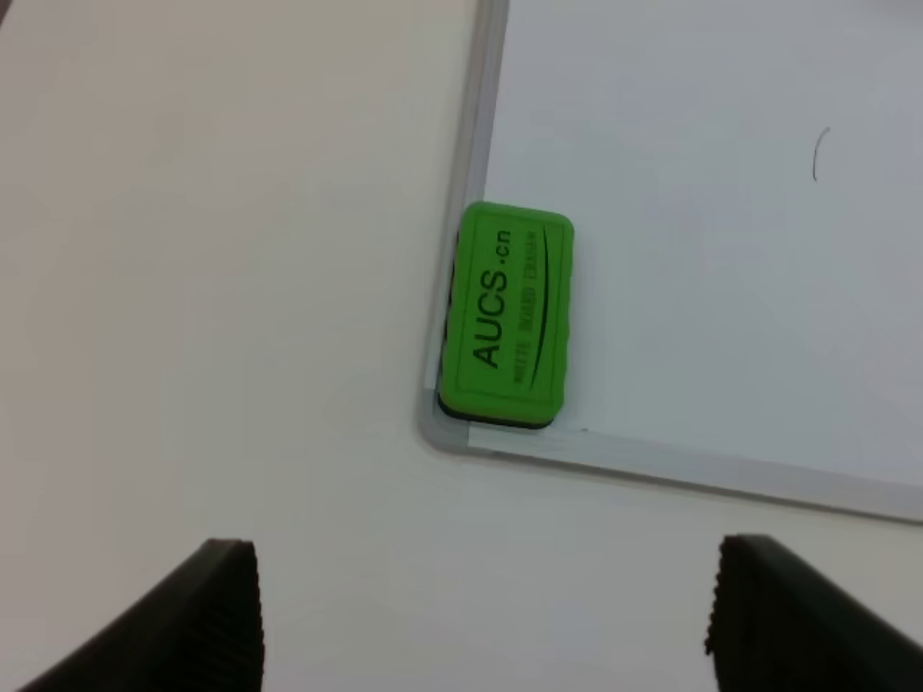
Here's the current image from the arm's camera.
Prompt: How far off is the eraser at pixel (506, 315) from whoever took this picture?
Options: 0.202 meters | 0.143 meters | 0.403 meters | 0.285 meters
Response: 0.403 meters

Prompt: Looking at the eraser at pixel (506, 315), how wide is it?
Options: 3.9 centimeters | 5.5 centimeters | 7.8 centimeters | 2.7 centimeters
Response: 5.5 centimeters

